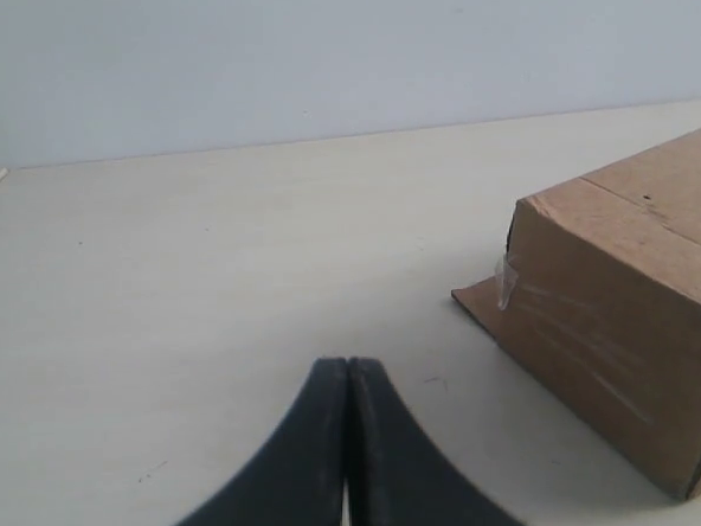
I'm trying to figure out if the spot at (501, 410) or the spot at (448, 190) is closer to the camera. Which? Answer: The spot at (501, 410)
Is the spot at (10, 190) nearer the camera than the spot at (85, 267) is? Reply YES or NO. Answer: NO
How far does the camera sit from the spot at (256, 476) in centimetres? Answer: 7.5 cm
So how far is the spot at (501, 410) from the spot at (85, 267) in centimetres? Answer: 33.4 cm
